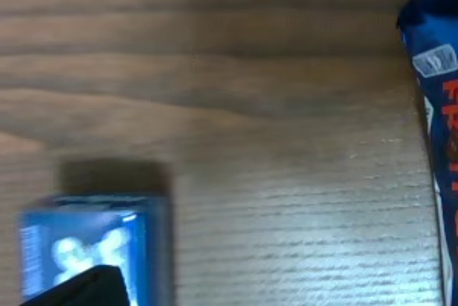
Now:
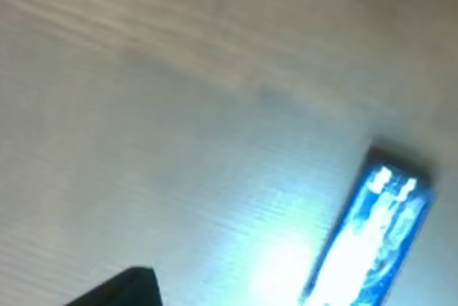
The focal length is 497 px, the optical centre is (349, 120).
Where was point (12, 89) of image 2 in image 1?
out of view
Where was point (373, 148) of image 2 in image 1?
[66, 160]
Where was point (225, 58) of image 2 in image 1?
out of view
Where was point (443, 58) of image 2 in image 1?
out of view
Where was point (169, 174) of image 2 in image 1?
out of view
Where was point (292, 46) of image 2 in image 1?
out of view
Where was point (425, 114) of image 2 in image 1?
[112, 79]
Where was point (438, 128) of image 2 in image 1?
[140, 89]
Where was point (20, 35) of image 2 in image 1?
out of view
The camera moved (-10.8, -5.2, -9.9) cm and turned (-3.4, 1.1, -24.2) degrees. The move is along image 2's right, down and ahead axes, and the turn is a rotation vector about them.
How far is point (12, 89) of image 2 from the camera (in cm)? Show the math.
In image 1: out of view, so can't triangulate
Estimated depth ≈ 27.4 cm
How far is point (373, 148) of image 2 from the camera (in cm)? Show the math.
In image 1: (66, 160)
Lens distortion: small
With the camera's turn undone = (66, 160) rotated by (3.4, -1.1, 24.2) degrees = (67, 8)
Parallax in x = 67 - 373 = -306 px
Pixels from centre = 67 - 349 = -282 px
Depth = (focal length · move right - pixels from centre · move ahead) / parallax = (497 · (-10.8) - (-282) · (-9.9)) / (-306) = (-5367.6 - 2791.8) / (-306) = -8159.4 / (-306) = 26.7 cm
